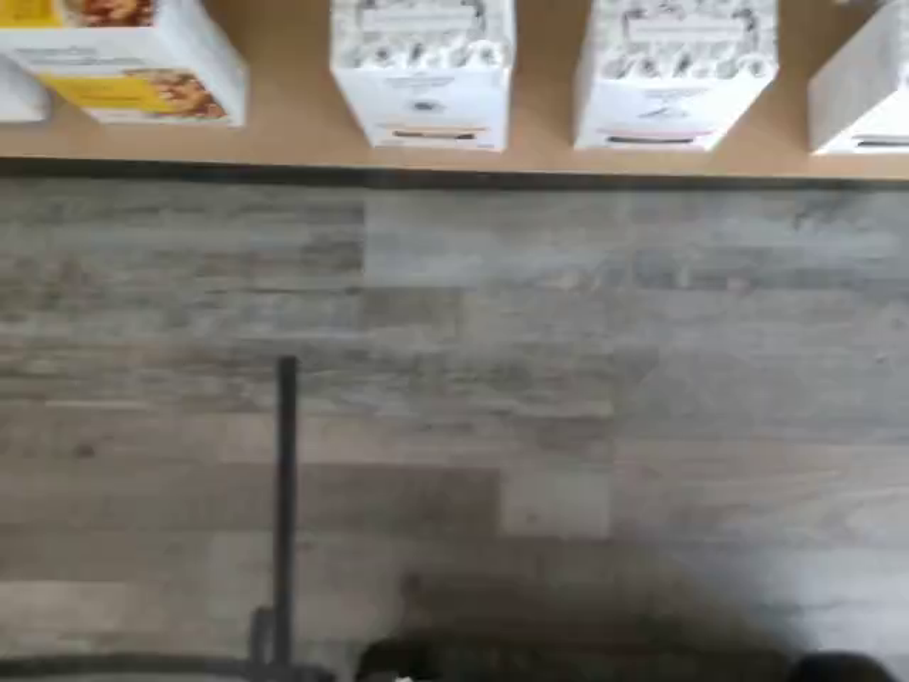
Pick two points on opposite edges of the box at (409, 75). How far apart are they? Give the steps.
True span ≈ 12.3 cm
Edge pixels: (334, 75), (510, 75)
Span in the image = 510 − 334 = 176 px
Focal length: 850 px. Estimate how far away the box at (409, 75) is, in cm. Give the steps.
Depth = focal length × true span ÷ span in the image = 850 × 12.3 ÷ 176 = 59.4 cm
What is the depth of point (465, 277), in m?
0.835
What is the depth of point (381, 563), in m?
0.822
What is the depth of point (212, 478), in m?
0.834
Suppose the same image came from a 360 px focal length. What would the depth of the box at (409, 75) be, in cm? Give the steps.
Depth = focal length × true span ÷ span in the image = 360 × 12.3 ÷ 176 = 25.2 cm
